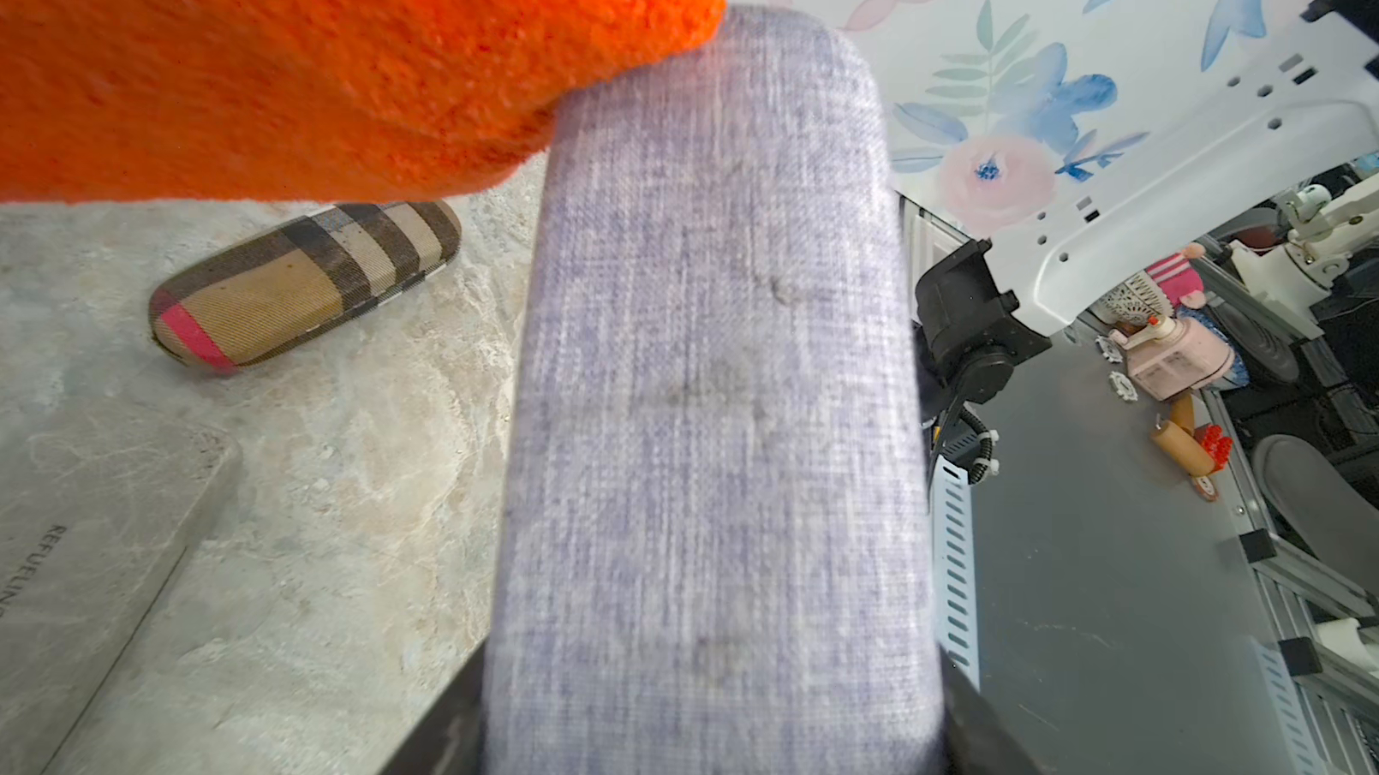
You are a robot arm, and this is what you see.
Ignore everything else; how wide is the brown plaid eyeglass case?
6.2 centimetres

